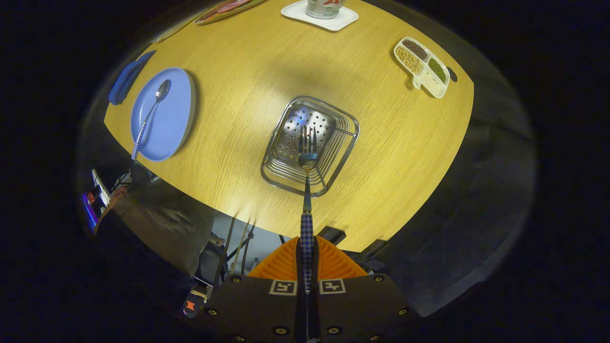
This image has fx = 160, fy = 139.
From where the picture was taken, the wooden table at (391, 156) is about 260 mm away.
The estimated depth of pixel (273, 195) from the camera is 280 mm.
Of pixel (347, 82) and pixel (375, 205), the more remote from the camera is pixel (375, 205).
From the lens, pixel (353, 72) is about 190 mm away.
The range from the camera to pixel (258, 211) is 294 mm.
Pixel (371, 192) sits 292 mm from the camera.
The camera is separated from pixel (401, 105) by 216 mm.
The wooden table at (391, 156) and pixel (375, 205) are 123 mm apart.
